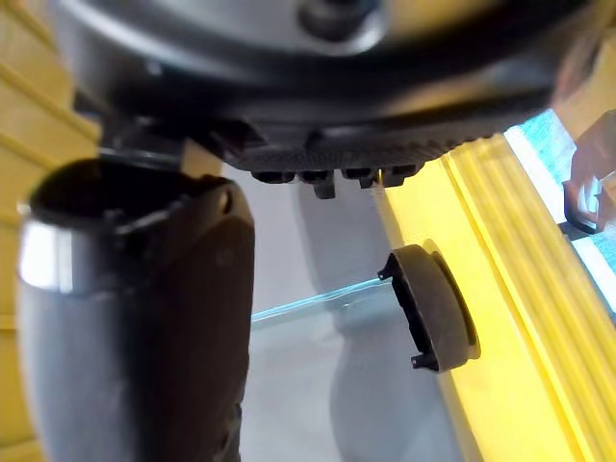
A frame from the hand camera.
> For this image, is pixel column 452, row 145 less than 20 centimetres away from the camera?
Yes.
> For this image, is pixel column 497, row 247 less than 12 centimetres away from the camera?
No.
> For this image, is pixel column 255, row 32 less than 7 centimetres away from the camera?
Yes.
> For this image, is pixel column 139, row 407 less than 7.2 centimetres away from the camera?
Yes.
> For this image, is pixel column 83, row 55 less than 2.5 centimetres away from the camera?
No.
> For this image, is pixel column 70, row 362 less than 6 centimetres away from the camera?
Yes.
